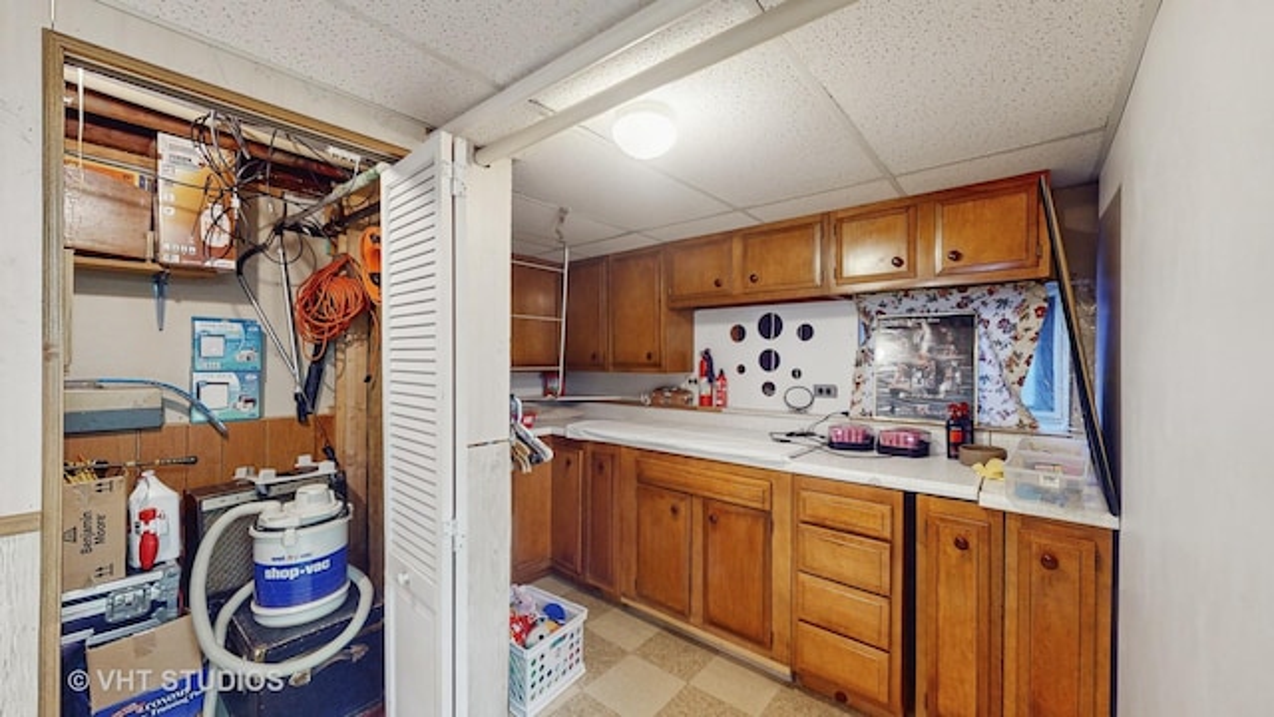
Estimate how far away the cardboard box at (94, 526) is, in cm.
151.1
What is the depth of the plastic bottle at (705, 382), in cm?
297.1
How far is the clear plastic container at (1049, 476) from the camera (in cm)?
154.6
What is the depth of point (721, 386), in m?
2.900
